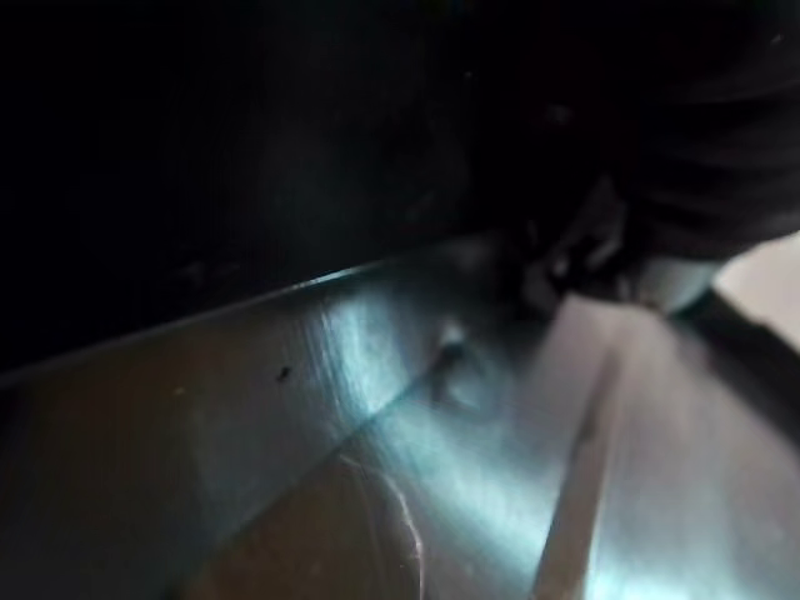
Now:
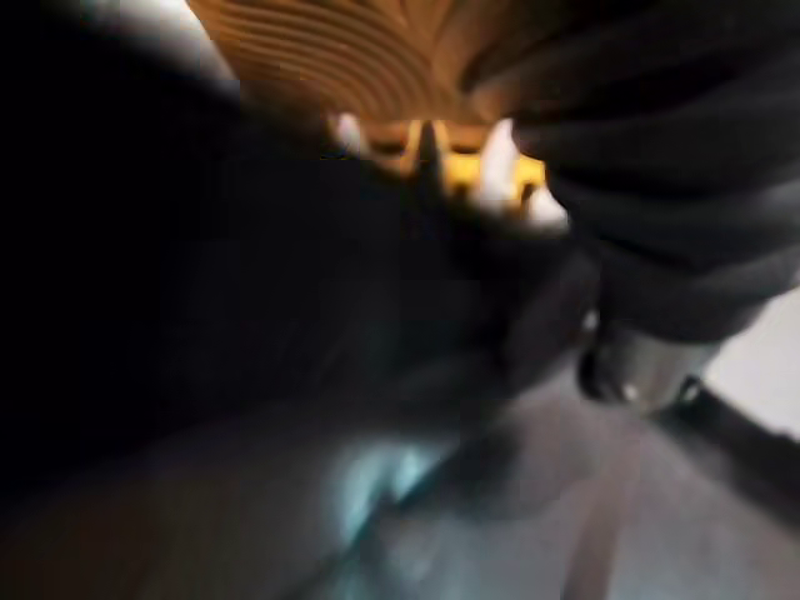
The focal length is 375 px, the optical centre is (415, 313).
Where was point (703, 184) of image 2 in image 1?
moved
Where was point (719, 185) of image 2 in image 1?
moved
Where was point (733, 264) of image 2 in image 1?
moved
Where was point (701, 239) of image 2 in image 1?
moved
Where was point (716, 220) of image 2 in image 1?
moved
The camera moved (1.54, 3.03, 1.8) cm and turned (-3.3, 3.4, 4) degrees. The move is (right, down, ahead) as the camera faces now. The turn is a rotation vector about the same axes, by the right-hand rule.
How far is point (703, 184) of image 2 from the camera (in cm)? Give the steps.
Same point in image 1: it moved, so can't triangulate
Estimated depth: about 6.3 cm
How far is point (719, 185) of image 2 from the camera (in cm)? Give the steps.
Same point in image 1: it moved, so can't triangulate
Estimated depth: about 6.4 cm
